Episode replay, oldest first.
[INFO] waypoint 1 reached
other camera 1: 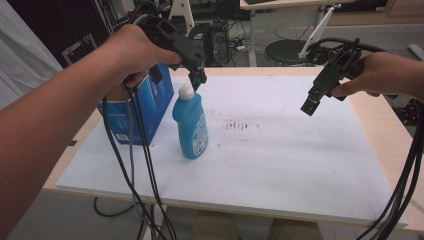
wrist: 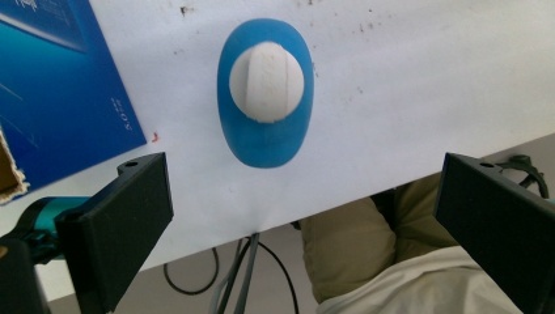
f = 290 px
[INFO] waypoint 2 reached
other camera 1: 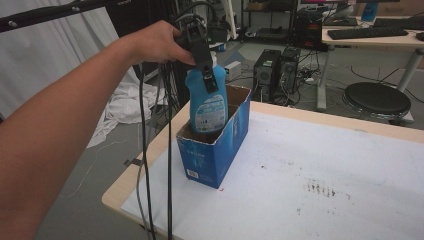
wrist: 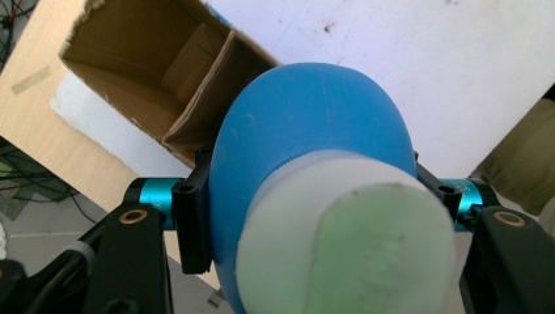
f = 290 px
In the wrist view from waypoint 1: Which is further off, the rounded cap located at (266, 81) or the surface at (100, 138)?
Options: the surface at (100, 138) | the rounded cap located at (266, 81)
the surface at (100, 138)
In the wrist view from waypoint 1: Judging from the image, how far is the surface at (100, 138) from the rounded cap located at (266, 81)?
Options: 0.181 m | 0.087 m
0.181 m
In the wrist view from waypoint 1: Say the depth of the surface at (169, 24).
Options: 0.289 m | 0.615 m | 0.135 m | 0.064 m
0.289 m
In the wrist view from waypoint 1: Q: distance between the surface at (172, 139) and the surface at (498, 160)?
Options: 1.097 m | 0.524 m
1.097 m
